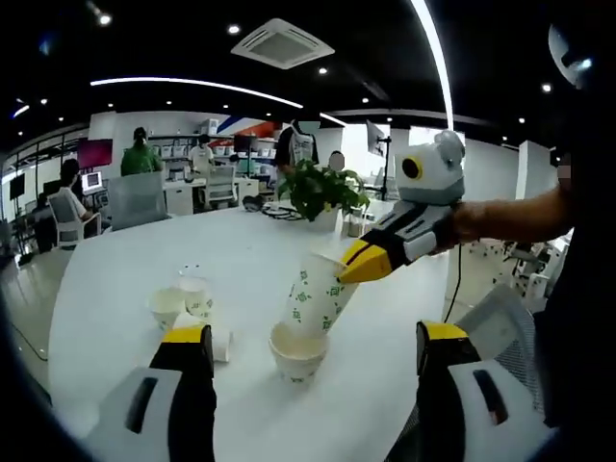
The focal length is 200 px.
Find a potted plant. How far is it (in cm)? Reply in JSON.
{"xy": [320, 190], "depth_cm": 78.0}
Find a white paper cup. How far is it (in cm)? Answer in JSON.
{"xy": [298, 356], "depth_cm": 19.8}
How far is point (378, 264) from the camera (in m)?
0.17
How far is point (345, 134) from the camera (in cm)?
588.7
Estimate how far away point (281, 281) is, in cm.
50.0
